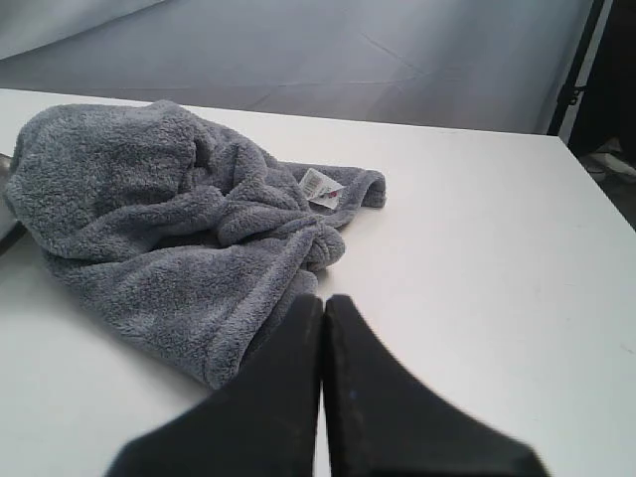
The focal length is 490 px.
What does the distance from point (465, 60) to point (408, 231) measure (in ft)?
2.39

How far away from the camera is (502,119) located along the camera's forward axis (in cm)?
112.8

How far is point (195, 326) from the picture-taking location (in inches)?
11.98

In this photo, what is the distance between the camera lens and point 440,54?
1.06 meters

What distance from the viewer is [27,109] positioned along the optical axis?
64.2 cm

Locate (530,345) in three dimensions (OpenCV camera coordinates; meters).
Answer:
(0.154, 0.092, 0.358)

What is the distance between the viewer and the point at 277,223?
36.5 cm

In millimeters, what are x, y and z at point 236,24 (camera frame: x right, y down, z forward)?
(-176, -419, 1064)

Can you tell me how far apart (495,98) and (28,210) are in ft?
3.30

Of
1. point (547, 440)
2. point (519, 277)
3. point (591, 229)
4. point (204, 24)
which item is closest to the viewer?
point (547, 440)

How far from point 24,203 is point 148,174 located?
80mm

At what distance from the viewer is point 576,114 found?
3.806 feet

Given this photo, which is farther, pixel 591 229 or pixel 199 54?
pixel 199 54

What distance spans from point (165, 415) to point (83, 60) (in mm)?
1057

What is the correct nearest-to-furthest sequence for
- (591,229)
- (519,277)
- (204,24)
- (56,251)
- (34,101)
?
(56,251) < (519,277) < (591,229) < (34,101) < (204,24)

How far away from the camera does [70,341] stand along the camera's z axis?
12.99 inches

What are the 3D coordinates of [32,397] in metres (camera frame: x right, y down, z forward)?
(-0.169, 0.107, 0.293)

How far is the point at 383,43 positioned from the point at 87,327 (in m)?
0.90

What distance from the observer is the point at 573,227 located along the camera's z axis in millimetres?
496

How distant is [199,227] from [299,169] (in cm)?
16.9

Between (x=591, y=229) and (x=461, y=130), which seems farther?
(x=461, y=130)

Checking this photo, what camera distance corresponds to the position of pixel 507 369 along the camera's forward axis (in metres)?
0.34

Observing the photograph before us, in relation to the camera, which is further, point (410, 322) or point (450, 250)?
point (450, 250)
